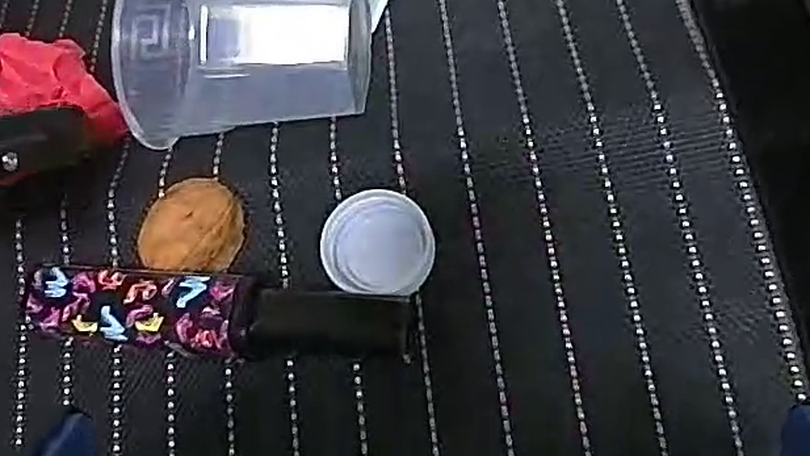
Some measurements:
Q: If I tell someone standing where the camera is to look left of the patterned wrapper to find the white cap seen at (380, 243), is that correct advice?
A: No
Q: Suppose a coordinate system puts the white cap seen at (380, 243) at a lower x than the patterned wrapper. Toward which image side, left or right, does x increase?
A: Left
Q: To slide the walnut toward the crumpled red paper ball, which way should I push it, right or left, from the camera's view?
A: Left
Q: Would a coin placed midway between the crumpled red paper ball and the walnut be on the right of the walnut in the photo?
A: No
